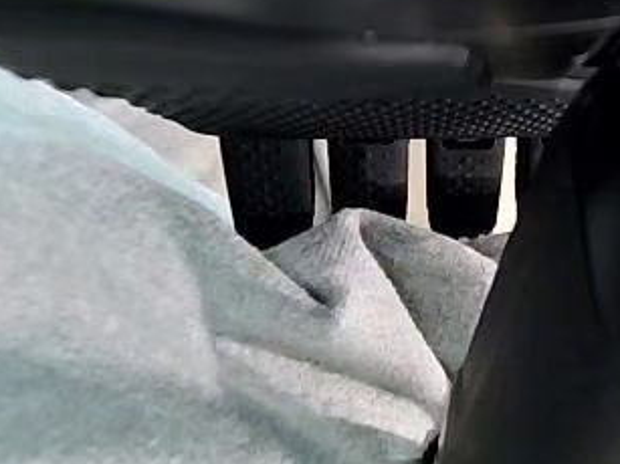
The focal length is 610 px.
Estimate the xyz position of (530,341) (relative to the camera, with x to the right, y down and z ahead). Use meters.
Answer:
(0.025, 0.013, 0.068)

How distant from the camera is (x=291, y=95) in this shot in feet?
0.220

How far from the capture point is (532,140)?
0.317ft

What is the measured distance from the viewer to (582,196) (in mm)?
59

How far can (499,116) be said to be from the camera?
0.247ft

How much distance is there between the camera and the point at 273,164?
110 millimetres

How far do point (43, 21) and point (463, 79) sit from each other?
0.038 metres

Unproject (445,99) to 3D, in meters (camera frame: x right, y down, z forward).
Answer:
(0.015, -0.015, 0.066)

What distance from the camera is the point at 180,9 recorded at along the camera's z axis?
5.6 centimetres

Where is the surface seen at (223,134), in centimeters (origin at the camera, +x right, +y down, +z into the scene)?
(-1.1, -1.4, 8.8)

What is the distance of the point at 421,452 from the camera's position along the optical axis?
0.088 meters

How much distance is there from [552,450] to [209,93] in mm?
56

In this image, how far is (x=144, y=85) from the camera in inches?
2.61

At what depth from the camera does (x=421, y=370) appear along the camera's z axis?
9.4cm
